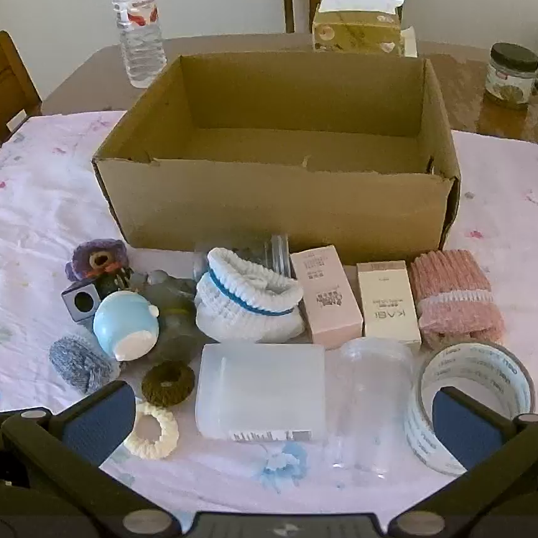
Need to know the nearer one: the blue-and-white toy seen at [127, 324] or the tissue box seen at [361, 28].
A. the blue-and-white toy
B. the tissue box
A
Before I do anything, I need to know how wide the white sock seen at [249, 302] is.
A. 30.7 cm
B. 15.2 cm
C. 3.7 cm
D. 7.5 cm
D
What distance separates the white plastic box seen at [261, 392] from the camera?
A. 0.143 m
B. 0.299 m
B
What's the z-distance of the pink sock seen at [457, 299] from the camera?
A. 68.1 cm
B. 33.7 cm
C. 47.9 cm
B
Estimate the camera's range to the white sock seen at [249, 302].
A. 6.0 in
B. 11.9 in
B
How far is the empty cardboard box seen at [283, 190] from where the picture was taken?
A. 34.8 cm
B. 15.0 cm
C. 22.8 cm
A
